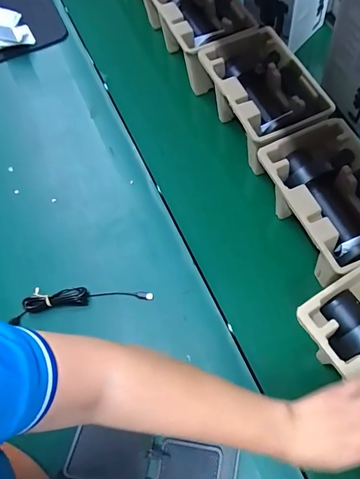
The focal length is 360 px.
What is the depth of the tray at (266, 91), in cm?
63.8
